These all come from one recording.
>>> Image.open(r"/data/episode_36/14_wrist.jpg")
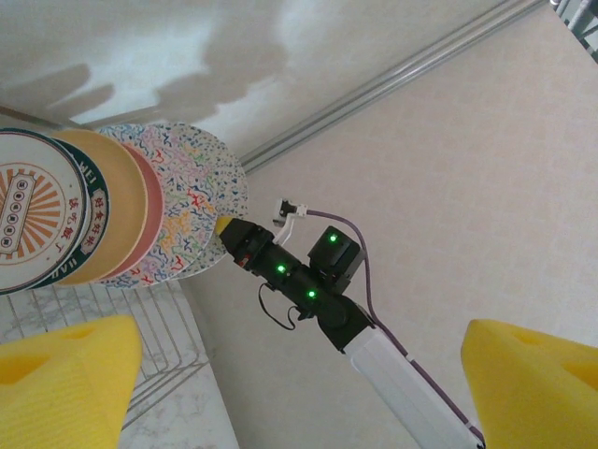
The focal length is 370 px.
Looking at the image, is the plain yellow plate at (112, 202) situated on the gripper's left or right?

I'm going with left.

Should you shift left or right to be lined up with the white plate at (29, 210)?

Left, as far as I can tell.

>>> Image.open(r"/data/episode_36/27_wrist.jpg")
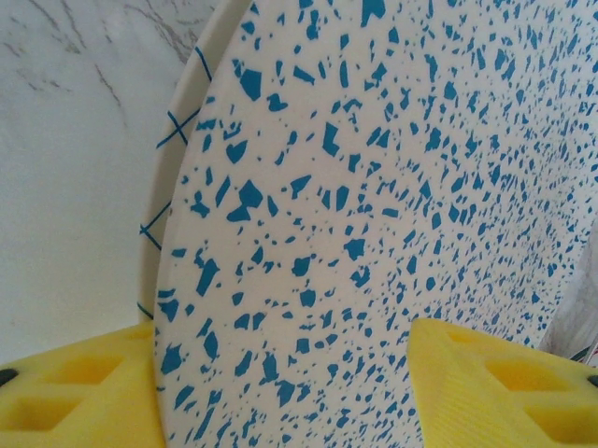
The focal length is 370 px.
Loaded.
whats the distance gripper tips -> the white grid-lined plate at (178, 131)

Estimated at 5.8 centimeters.

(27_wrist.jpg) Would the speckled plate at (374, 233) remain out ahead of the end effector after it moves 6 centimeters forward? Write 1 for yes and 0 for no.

0

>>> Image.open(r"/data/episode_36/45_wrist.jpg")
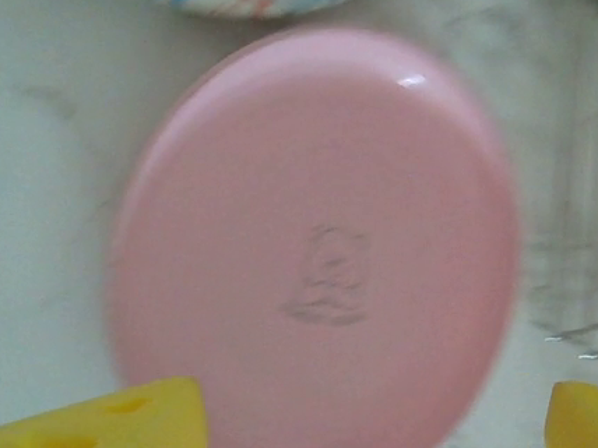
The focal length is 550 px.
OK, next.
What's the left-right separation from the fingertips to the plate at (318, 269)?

Roughly 2.7 centimeters left for the plate at (318, 269).

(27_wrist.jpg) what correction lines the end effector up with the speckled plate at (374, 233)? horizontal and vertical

About 2.2 centimeters right and 1.3 centimeters up.

